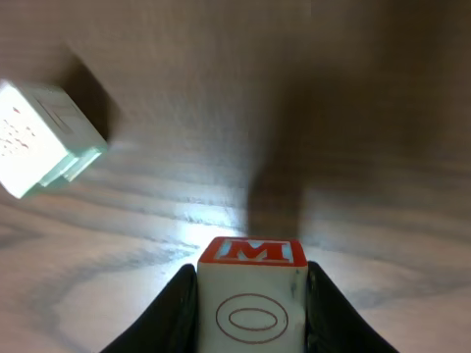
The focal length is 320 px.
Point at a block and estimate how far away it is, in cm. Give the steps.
Position in the image: (251, 270)
Edges: (198, 295), (305, 295)
Size in pixels = 305 − 198 = 107 px
Physical size ≈ 2.8 cm
Distance = focal length × physical size / size in pixels = 320 × 2.8 / 107 = 8.4 cm
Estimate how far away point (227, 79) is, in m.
0.131
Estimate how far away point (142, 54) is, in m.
0.133
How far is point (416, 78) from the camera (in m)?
0.121
